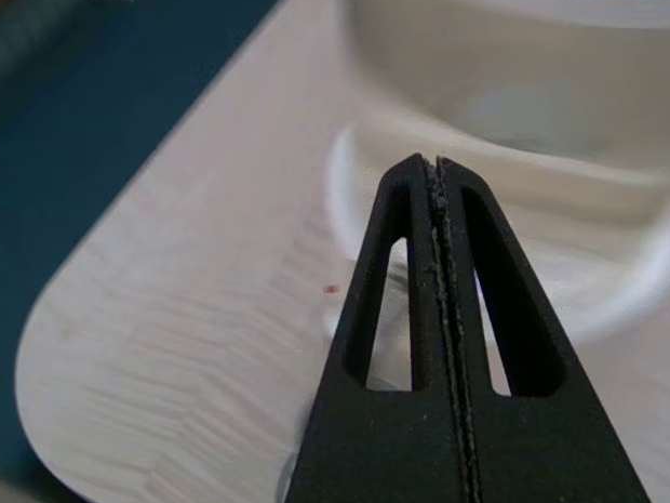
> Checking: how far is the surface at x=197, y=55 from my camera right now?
47.9 inches
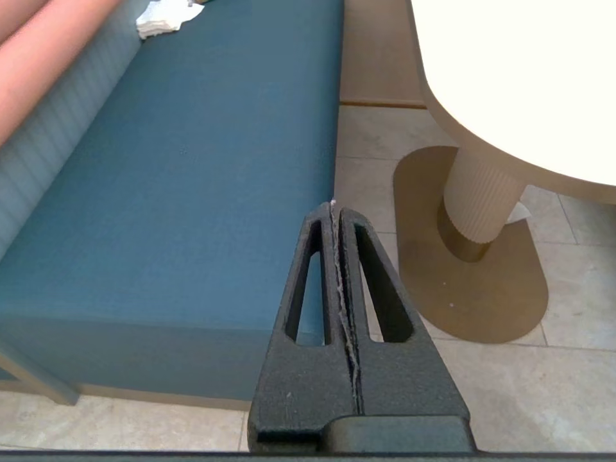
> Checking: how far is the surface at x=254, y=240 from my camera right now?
24.2 inches
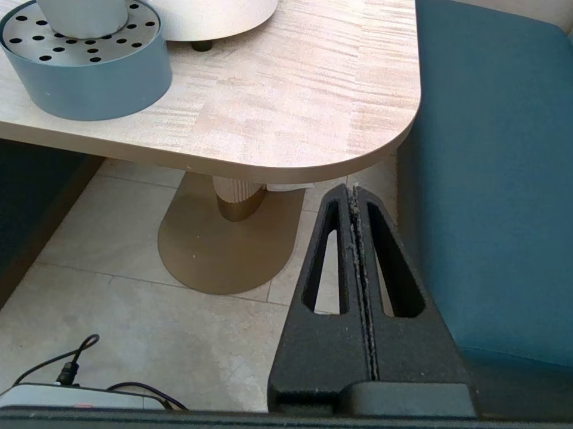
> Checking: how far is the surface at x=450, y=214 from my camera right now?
25.9 inches
